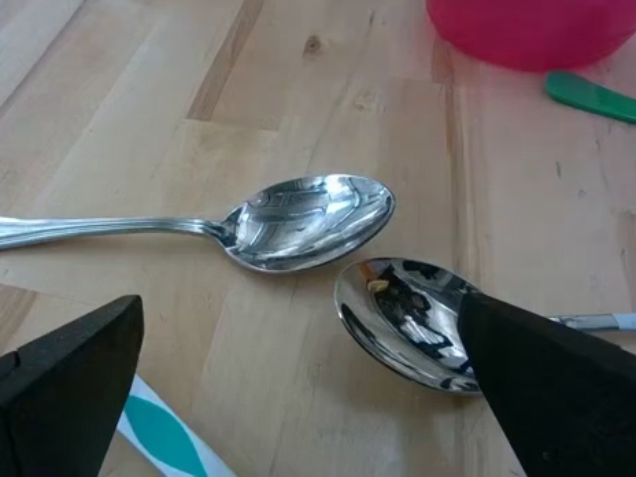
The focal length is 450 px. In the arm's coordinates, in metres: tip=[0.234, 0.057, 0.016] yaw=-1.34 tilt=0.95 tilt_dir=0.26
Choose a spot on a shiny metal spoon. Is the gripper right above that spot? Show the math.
Shiny metal spoon: at (304, 222)
Where the gripper would land: (298, 362)
Error right in the image ≈ 0.003 m
Error up in the image ≈ 0.042 m
Image right, in the arm's axes = (cos(yaw), sin(yaw)) = (cos(-1.34), sin(-1.34)) = (0.229, -0.973)
Image up, in the arm's axes = (-sin(yaw), cos(yaw)) = (0.973, 0.229)
Move = error right × image right + error up × image up = 0.003 × (0.229, -0.973) + 0.042 × (0.973, 0.229) = (0.042, 0.007) m
Goal = tip + move = (0.234, 0.057) + (0.042, 0.007) = (0.276, 0.064) m
Distance to move = √(0.042² + 0.007²) = 0.043 m
Lined up (within 0.02 m)? 0.043 ≥ 0.02, so no
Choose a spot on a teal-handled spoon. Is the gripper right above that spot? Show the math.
Teal-handled spoon: at (573, 91)
Where the gripper would land: (298, 362)
Error right in the image ≈ 0.133 m
Error up in the image ≈ 0.124 m
Image right, in the arm's axes = (cos(yaw), sin(yaw)) = (cos(-1.34), sin(-1.34)) = (0.229, -0.973)
Image up, in the arm's axes = (-sin(yaw), cos(yaw)) = (0.973, 0.229)
Move = error right × image right + error up × image up = 0.133 × (0.229, -0.973) + 0.124 × (0.973, 0.229) = (0.151, -0.101) m
Goal = tip + move = (0.234, 0.057) + (0.151, -0.101) = (0.385, -0.044) m
Distance to move = √(0.151² + (-0.101)²) = 0.182 m
Lined up (within 0.02 m)? 0.182 ≥ 0.02, so no
